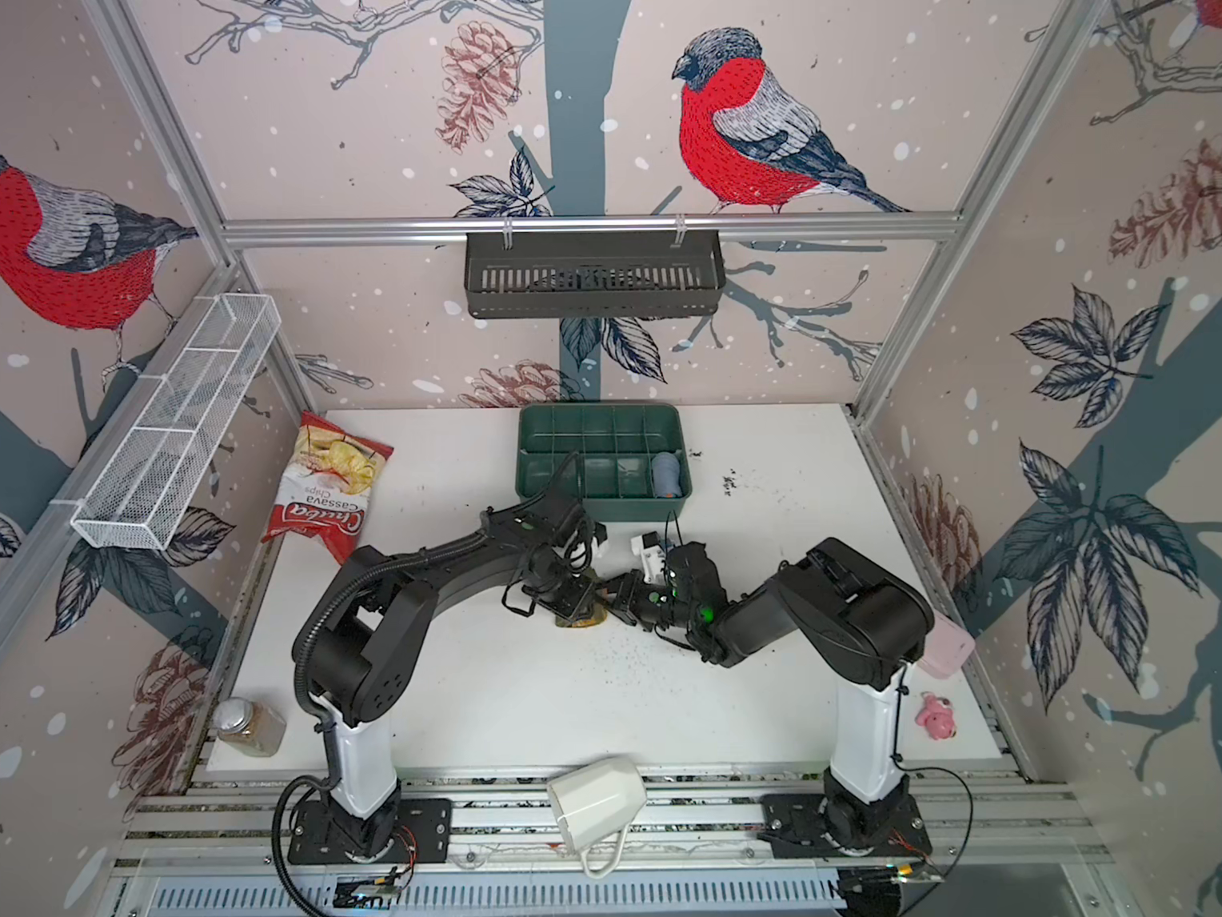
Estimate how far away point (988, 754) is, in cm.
81.1
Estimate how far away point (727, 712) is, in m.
0.842
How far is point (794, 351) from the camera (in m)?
1.161
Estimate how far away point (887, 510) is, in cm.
107.6
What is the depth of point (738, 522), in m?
1.073
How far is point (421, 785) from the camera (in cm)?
80.1
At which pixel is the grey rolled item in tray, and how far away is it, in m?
(665, 469), 1.040 m
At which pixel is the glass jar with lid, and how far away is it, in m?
(256, 730), 0.762 m
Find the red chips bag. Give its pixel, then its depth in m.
(332, 470), 1.053 m
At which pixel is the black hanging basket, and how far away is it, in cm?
(507, 278), 94.7 cm
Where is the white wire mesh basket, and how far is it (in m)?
(135, 497), 0.706 m
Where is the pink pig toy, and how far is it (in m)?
(936, 714), 0.819 m
